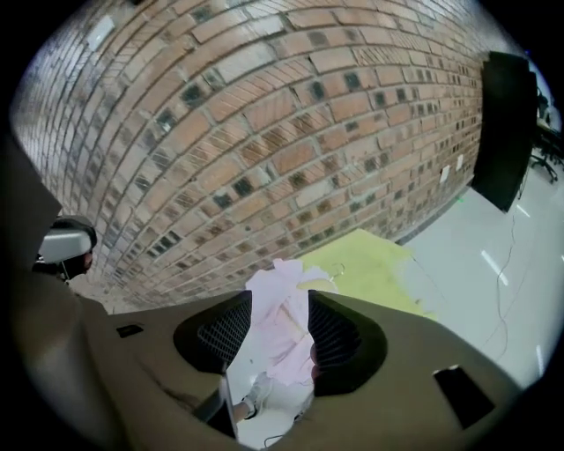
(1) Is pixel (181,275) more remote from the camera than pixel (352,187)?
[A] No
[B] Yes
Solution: B
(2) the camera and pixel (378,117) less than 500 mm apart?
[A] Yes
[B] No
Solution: A
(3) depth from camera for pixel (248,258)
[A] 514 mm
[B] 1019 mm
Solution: A
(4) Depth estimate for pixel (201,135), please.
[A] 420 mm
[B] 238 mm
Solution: B
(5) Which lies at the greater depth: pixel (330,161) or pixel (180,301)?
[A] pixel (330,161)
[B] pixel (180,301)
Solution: B
